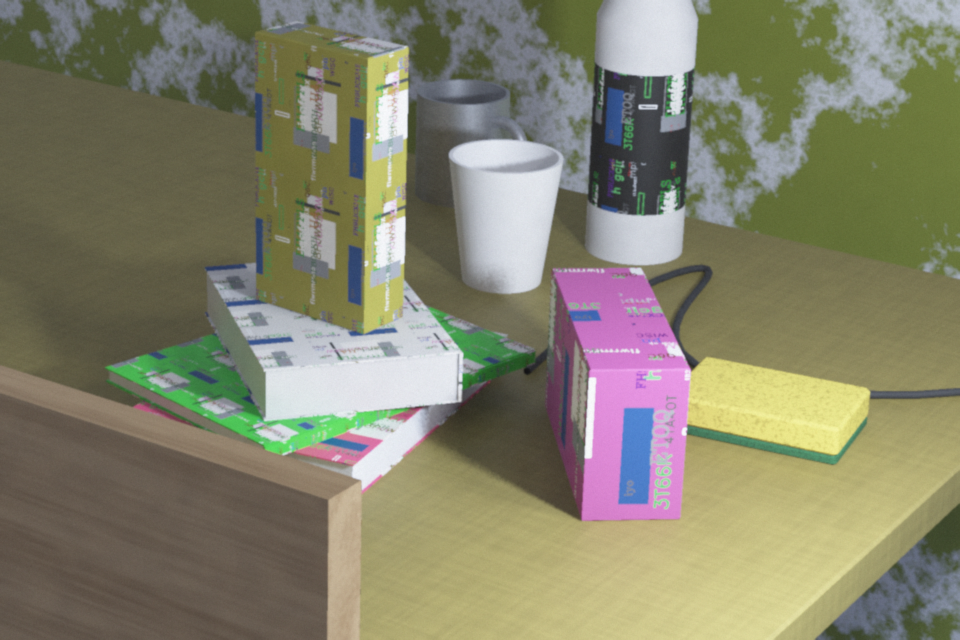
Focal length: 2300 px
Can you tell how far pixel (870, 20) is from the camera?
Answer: 2.10 meters
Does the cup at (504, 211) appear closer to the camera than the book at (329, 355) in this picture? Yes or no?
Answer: no
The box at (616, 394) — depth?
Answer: 1.32 meters
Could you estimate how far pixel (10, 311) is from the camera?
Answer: 1.63 meters
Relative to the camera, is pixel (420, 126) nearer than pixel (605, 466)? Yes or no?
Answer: no
